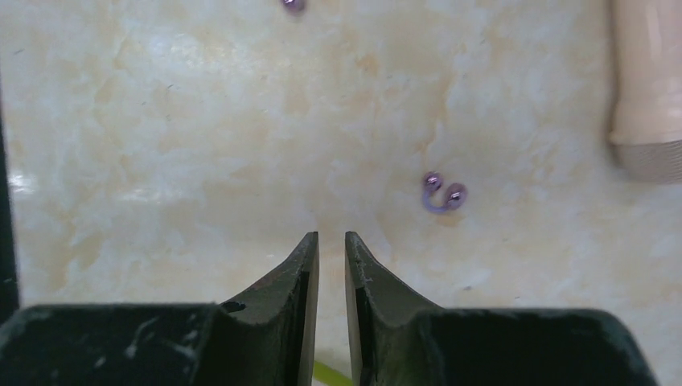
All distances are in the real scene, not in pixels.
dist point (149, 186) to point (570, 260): 29.5 cm.
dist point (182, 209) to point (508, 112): 21.8 cm.
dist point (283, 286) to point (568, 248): 24.1 cm.
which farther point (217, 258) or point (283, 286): Point (217, 258).
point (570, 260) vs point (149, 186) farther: Point (570, 260).
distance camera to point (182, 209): 22.1 cm.
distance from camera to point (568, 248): 24.9 cm.
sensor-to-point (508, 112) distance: 22.3 cm.
